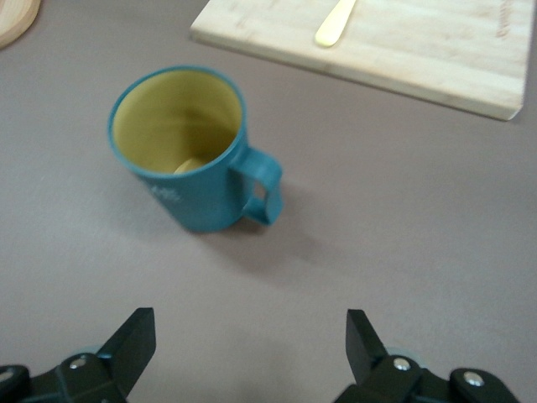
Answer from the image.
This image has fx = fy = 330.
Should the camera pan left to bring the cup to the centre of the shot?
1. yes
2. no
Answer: 1.
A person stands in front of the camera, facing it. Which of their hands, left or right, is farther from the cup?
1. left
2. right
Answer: 1.
